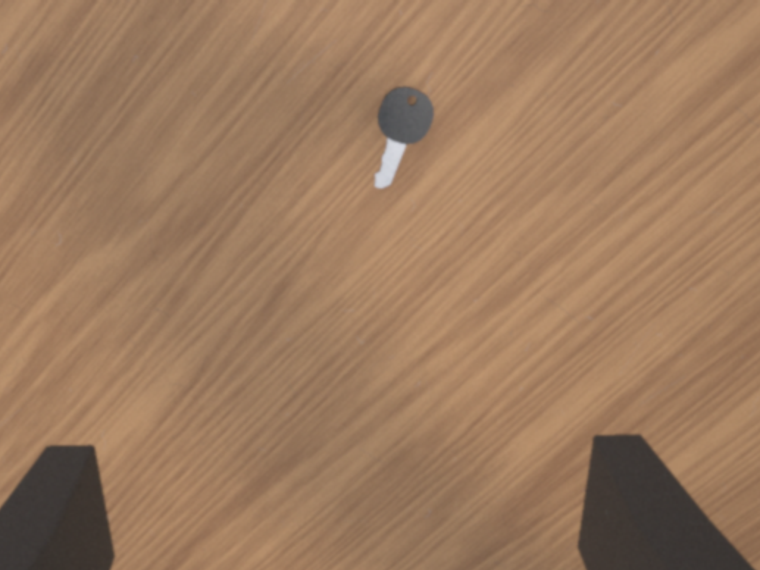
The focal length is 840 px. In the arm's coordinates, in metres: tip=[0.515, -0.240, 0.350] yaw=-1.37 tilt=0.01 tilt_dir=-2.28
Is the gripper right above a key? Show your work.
Key: at (402, 127)
Going straight down, the gripper lands at: (335, 98)
Error right in the image: about 0.027 m
Error up in the image: about -0.011 m
Image right, in the arm's axes = (cos(yaw), sin(yaw)) = (cos(-1.37), sin(-1.37)) = (0.199, -0.980)
Image up, in the arm's axes = (-sin(yaw), cos(yaw)) = (0.980, 0.199)
Move = error right * image right + error up * image up = 0.027 * (0.199, -0.980) + (-0.011) * (0.980, 0.199) = (-0.005, -0.029) m
Goal = tip + move = (0.515, -0.240) + (-0.005, -0.029) = (0.510, -0.269) m
Length of the move = sqrt((-0.005)^2 + (-0.029)^2) = 0.029 m
Lined up (within 0.02 m)? 0.029 >= 0.02, so no
